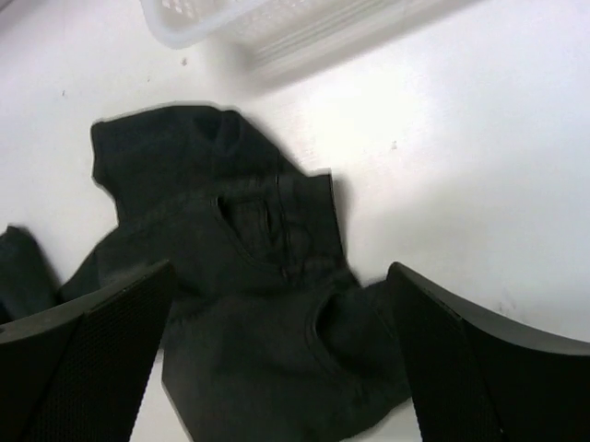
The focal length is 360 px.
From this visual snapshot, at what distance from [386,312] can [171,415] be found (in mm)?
335

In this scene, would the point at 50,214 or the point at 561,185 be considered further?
the point at 50,214

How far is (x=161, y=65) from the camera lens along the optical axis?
0.435m

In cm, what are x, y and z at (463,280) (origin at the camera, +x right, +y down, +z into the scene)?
(15.4, 4.9, 32.9)

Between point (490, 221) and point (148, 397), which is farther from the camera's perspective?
point (148, 397)

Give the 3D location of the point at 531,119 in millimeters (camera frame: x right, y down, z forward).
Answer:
(199, -90, 300)

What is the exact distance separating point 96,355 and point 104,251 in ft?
1.361

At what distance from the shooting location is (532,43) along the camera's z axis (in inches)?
11.67

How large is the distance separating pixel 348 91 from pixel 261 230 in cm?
16.2

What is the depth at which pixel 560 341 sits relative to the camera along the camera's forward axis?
7.2cm

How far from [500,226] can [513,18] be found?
176 mm

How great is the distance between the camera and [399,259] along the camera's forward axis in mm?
348

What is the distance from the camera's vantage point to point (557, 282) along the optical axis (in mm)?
302

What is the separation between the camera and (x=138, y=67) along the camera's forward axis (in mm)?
448

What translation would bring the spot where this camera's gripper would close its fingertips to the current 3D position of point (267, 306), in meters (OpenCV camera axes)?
(-0.018, 0.054, 0.171)

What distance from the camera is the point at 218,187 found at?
36.6 centimetres

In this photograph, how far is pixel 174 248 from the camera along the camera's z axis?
40.4cm

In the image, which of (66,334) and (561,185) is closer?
(66,334)

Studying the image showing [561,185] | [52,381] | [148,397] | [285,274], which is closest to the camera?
[52,381]

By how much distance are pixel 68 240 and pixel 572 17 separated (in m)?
0.622

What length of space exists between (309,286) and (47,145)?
0.441 metres

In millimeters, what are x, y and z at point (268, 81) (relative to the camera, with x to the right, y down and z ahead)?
(-28, -156, 386)

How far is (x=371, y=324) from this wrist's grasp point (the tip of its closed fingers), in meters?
0.189

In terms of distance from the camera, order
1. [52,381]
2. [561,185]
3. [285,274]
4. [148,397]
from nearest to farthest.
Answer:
[52,381]
[561,185]
[285,274]
[148,397]

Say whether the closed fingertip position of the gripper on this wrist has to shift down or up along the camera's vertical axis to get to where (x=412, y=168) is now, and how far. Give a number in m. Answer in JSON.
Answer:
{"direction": "up", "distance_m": 0.071}

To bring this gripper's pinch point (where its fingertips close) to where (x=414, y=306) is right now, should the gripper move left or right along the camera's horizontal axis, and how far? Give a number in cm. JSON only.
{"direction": "right", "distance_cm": 4.5}

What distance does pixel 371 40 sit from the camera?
0.343m
